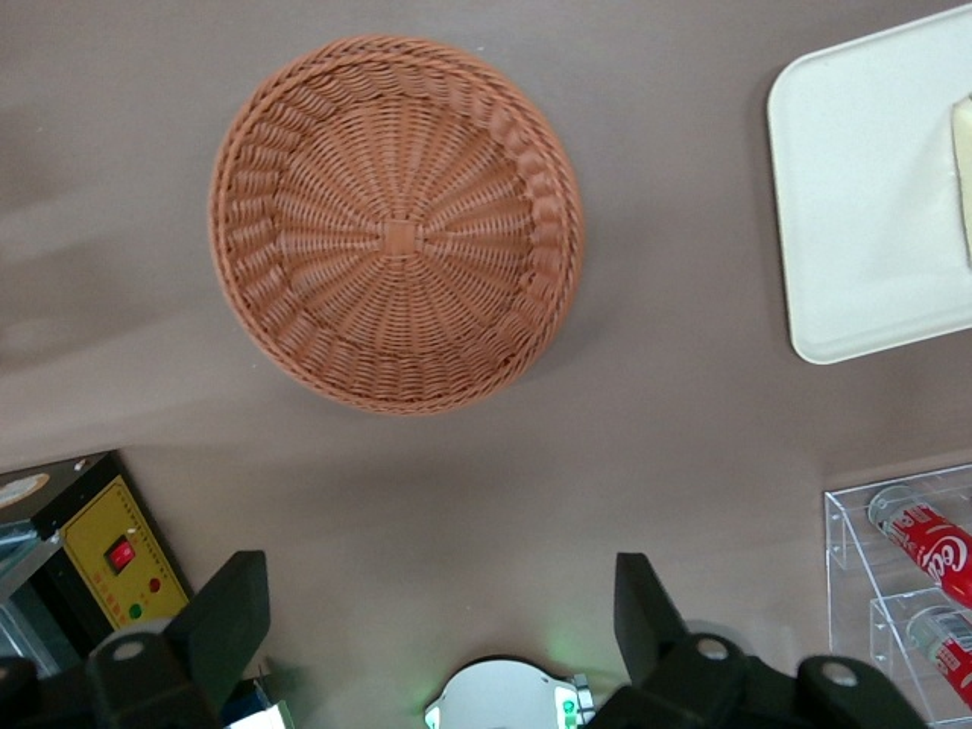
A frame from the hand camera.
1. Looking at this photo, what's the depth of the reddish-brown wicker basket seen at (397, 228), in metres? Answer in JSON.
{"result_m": 0.498}
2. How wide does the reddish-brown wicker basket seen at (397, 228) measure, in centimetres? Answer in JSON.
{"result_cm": 28.6}
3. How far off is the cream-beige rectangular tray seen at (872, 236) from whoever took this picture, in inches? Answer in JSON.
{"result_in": 20.1}
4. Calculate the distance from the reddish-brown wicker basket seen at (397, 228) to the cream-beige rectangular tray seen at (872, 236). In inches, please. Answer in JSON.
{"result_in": 16.3}
